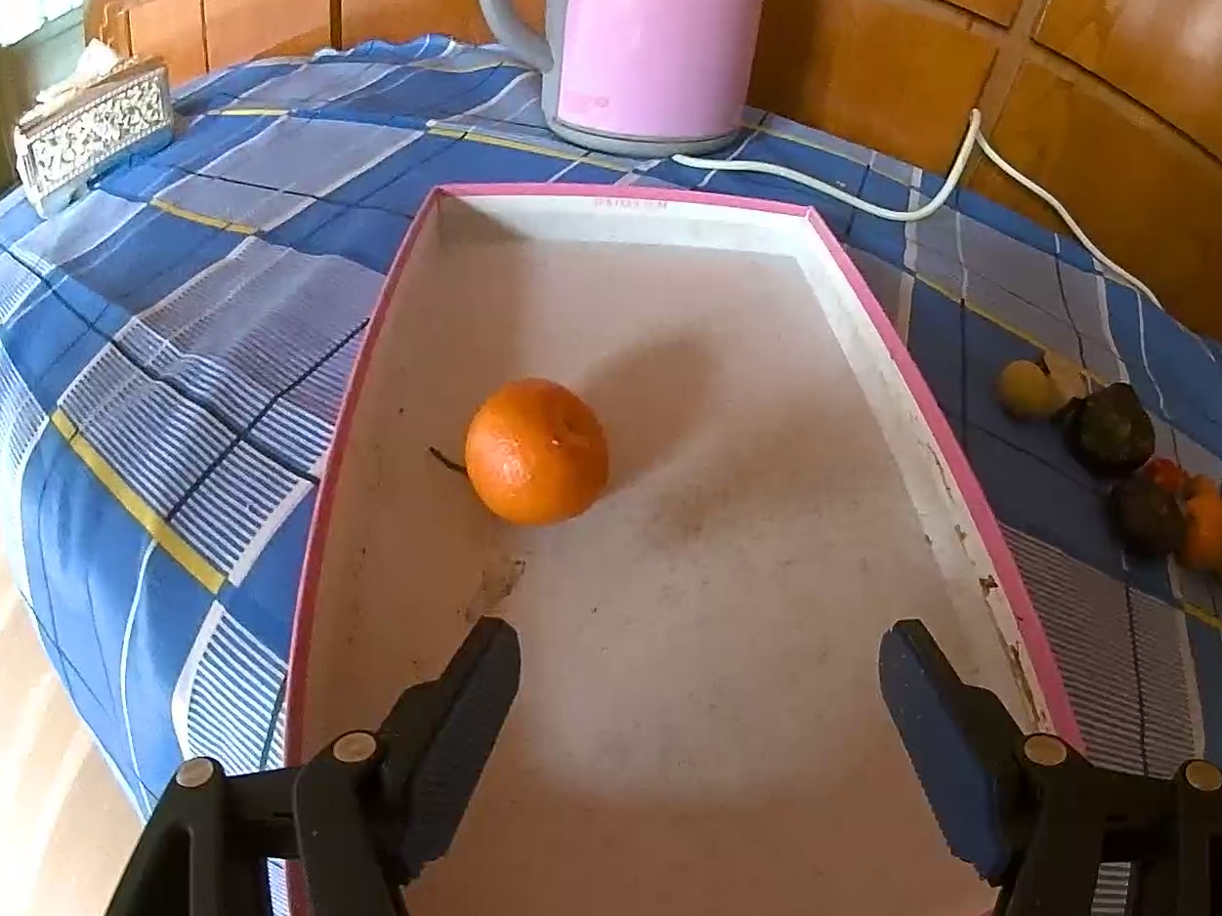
Would the orange near column 536, row 455 need a longer hook than the pink electric kettle to pull it in to the camera?
Answer:
No
Assuming identical actual sizes, which would cover fewer pixels: the pink electric kettle or the orange near column 536, row 455?
Answer:
The pink electric kettle
